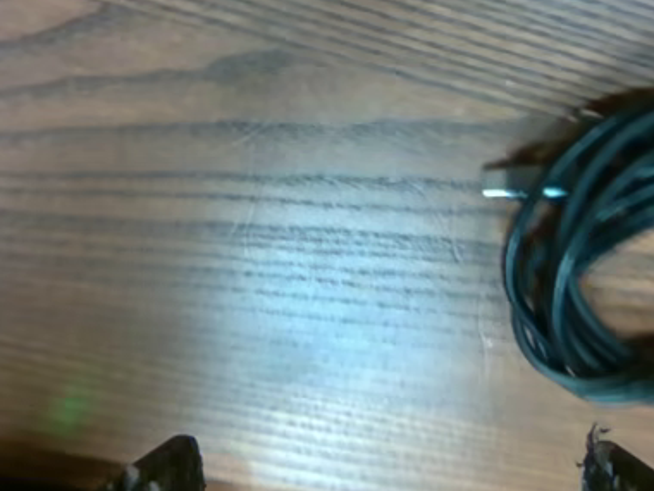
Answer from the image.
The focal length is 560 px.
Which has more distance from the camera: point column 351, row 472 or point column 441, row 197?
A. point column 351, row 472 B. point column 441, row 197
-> A
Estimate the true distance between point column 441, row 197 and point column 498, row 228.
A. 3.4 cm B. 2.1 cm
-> B
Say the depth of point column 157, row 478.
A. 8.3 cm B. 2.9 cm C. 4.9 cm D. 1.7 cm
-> A
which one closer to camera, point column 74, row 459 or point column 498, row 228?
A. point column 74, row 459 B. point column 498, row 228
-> B
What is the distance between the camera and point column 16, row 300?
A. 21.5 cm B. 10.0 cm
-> A
